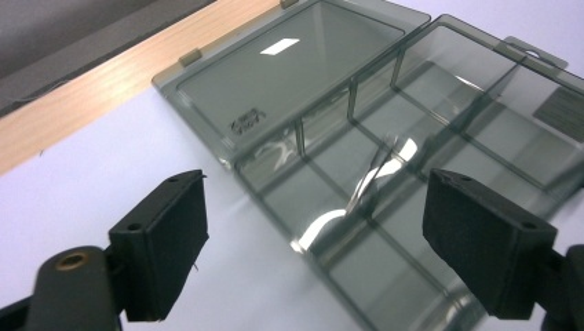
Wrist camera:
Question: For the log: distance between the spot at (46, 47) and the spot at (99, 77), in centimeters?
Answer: The distance of the spot at (46, 47) from the spot at (99, 77) is about 152.9 cm.

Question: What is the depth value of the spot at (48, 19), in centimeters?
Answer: The spot at (48, 19) has a depth from the camera of 151.2 cm.

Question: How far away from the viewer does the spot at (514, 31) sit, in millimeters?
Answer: The spot at (514, 31) lies at roughly 265 mm from the camera.

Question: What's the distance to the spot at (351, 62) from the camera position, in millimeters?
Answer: The range from the camera to the spot at (351, 62) is 258 mm.

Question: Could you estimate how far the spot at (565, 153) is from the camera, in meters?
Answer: The depth of the spot at (565, 153) is 0.201 m.

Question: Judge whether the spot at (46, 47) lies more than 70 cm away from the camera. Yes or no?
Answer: yes

